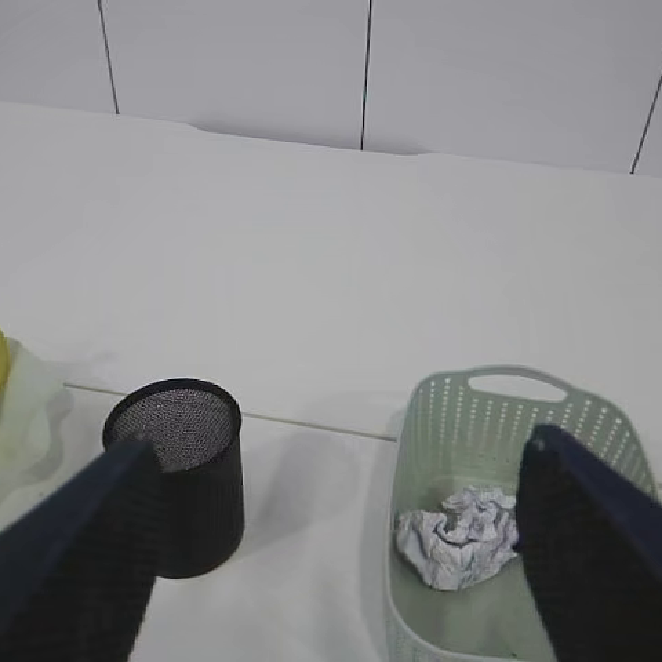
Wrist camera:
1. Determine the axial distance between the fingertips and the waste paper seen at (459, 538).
22.7 cm
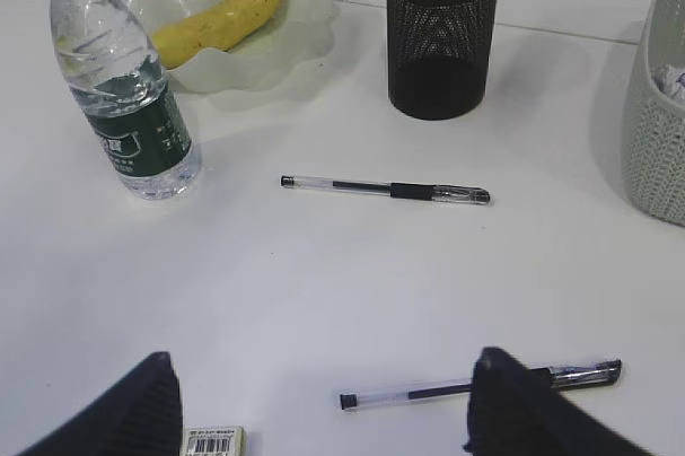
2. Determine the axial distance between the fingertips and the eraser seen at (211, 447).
12.0 cm
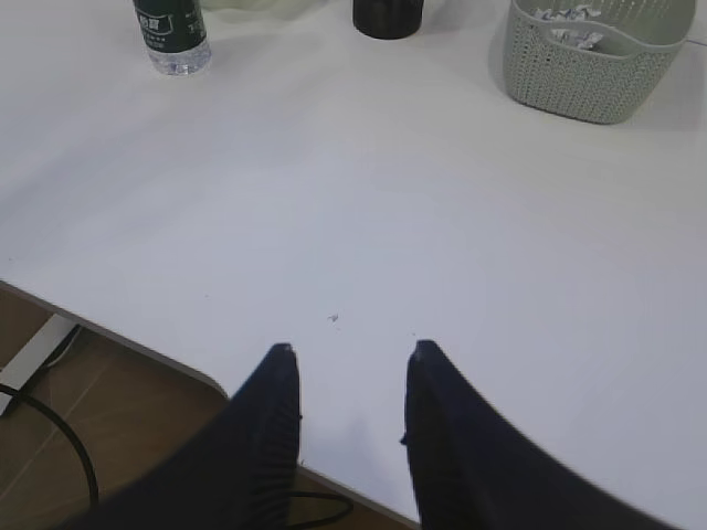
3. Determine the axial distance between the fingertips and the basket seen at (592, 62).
37.9 cm
